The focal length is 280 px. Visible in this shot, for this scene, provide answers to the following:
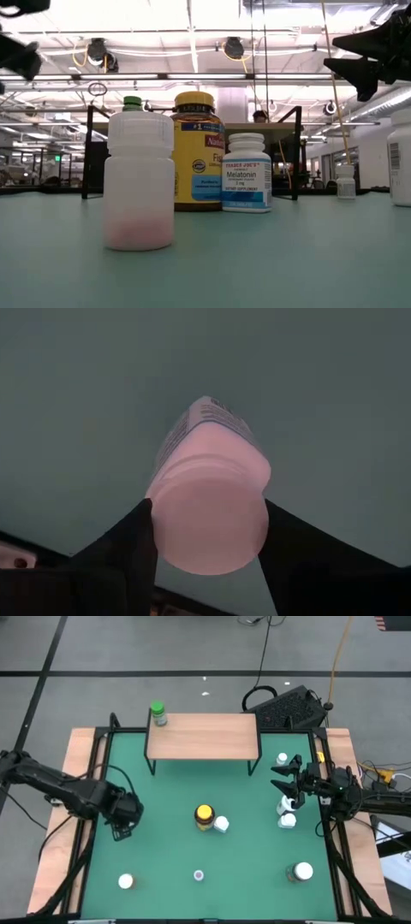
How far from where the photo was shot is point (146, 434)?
190 millimetres

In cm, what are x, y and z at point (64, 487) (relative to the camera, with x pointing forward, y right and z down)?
(19.8, -10.6, 2.0)

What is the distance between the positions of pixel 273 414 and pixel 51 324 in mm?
152

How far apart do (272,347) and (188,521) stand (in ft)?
0.45

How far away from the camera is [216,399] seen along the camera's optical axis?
0.608 ft

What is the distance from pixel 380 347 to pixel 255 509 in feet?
0.52

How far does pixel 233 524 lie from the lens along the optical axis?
3.43 inches

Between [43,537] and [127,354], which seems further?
[43,537]

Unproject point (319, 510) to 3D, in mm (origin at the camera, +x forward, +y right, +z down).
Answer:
(220, 87, 37)

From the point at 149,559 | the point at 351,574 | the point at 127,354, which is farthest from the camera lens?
the point at 127,354

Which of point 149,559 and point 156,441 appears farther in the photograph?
point 156,441

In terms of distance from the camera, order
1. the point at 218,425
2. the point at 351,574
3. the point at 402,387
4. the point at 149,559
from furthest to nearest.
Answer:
the point at 402,387 > the point at 218,425 > the point at 149,559 > the point at 351,574

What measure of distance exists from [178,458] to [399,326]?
17.2 centimetres

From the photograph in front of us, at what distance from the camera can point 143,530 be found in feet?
0.25

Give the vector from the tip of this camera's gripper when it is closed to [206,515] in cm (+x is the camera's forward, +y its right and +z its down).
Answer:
(-2.3, 0.0, -0.3)

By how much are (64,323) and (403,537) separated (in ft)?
0.97

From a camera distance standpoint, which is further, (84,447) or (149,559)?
(84,447)

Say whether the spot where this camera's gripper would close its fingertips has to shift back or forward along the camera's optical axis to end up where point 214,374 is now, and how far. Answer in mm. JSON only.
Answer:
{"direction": "forward", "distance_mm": 70}

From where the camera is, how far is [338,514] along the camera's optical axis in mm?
223

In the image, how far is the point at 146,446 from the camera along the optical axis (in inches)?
7.58

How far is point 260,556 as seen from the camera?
0.10m

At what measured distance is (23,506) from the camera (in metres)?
0.20

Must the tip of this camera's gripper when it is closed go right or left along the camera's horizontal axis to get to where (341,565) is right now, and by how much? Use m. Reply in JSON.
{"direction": "right", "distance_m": 0.028}

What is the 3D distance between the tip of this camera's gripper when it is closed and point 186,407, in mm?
95

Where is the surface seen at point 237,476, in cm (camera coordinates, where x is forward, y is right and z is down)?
(8.7, 1.0, 0.5)

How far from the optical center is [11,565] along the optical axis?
0.20 meters
